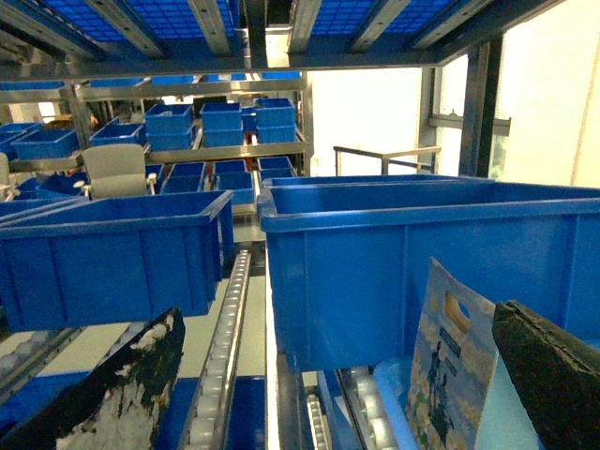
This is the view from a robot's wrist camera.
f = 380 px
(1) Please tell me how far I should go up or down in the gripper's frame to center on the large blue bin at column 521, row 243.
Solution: You'd move 0.140 m down.
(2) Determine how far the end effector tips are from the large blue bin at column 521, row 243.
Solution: It measures 0.365 m.
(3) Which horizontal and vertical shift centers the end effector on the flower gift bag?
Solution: Move 0.093 m right and 0.151 m down.
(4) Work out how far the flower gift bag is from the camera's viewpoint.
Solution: Somewhere near 0.243 m.
